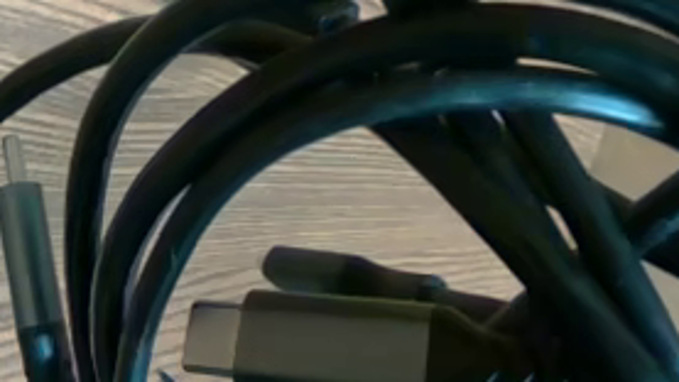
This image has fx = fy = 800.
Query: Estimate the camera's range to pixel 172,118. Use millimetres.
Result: About 361 mm.
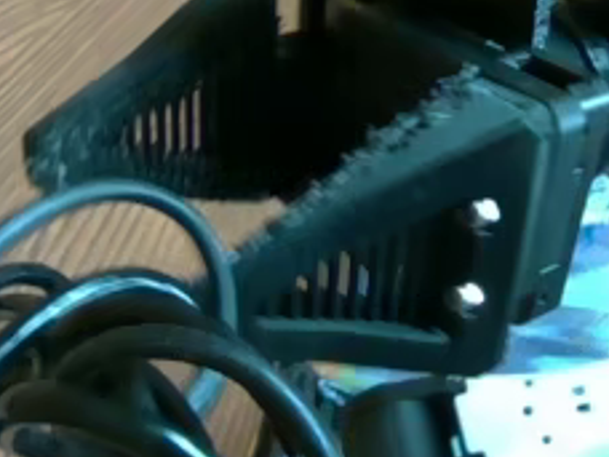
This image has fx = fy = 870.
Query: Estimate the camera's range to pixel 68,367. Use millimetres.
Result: About 106 mm.
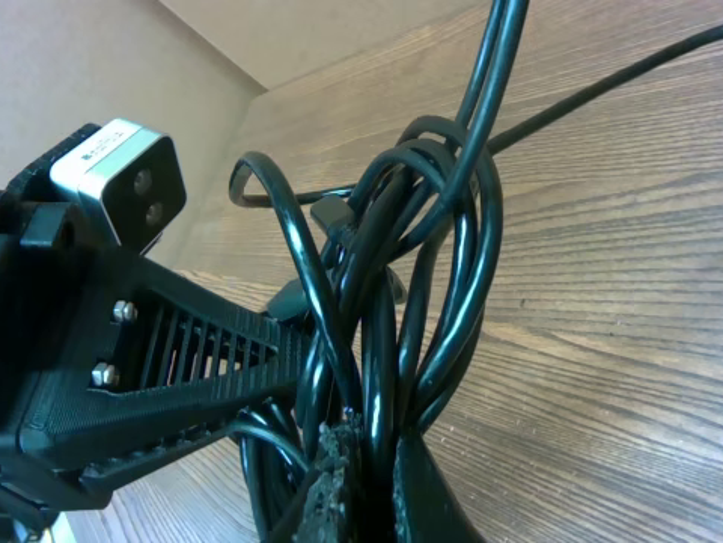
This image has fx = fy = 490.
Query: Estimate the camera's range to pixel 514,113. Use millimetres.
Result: About 443 mm.
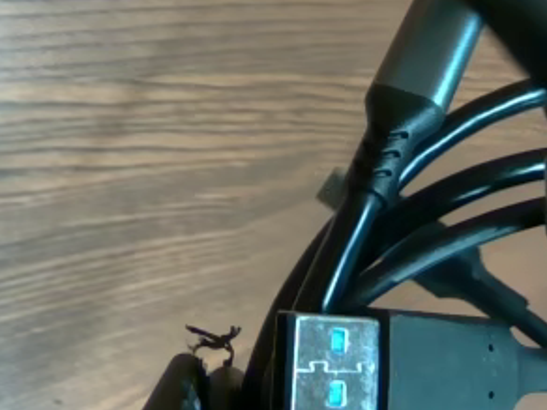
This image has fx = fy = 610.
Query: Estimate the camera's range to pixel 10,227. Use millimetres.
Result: About 277 mm.
